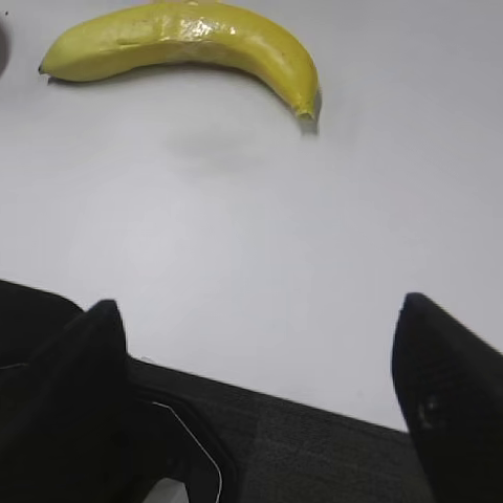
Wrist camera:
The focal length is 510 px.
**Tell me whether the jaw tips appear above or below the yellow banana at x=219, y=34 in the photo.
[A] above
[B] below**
B

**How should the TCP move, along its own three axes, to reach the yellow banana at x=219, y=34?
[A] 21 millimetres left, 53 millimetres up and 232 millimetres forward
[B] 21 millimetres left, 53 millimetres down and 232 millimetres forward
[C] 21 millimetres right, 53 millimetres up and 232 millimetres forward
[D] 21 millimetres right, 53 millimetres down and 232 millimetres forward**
A

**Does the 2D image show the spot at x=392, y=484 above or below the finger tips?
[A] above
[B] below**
B

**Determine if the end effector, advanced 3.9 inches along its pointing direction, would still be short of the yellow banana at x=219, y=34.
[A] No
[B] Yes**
B

